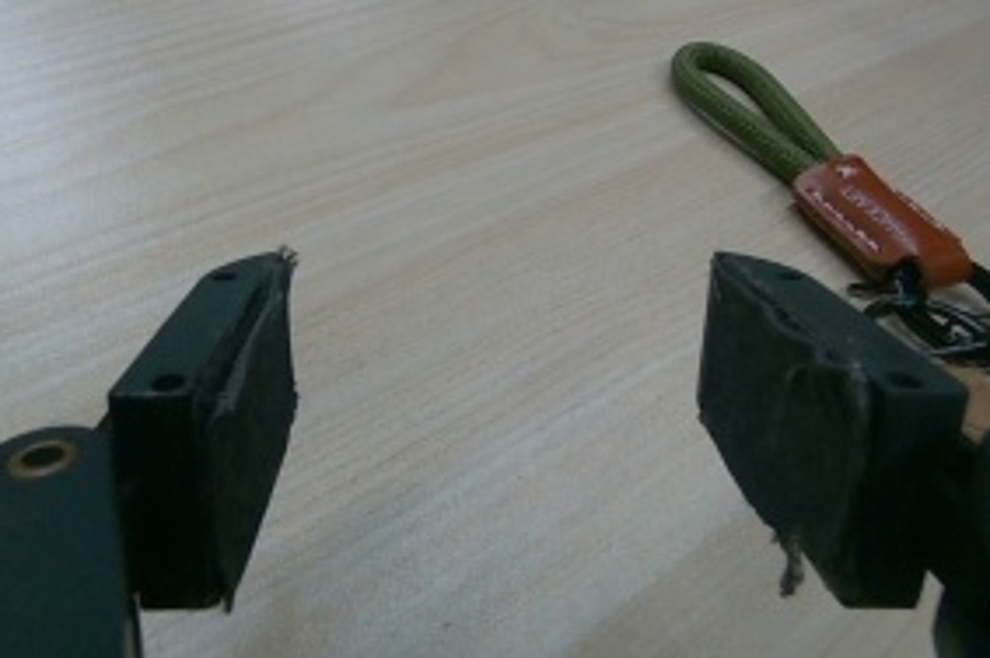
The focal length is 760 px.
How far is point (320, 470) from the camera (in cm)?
13.2
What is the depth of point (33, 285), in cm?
15.5
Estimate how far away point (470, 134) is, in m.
0.20
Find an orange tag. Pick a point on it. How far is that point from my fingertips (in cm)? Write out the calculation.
Where the fingertips would meet: at (502, 302), depth ≈ 11.4 cm
Orange tag: at (876, 225), depth ≈ 17.5 cm
Forward = object depth - fingertip depth = 17.5 - 11.4 = 6.1 cm
Right of the fingertips ≈ 9.2 cm
Down from the fingertips ≈ -1.4 cm
Straight-line distance = √(forward² + right² + down²) = √(6.1² + 9.2² + (-1.4)²) = 11.1 cm
